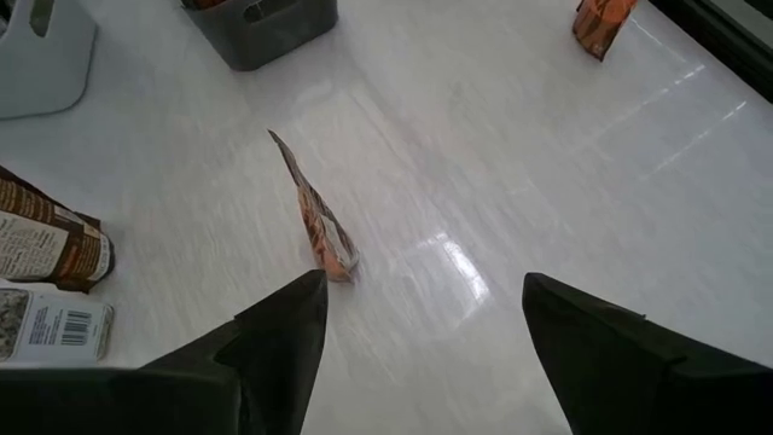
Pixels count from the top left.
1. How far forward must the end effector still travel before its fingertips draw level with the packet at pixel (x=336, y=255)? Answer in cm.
13.5cm.
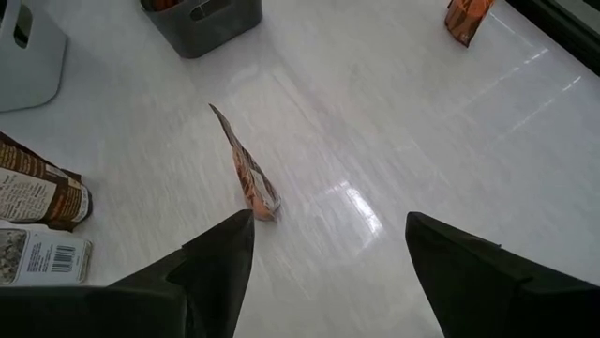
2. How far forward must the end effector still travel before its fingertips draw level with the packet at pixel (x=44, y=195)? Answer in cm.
15.6cm.
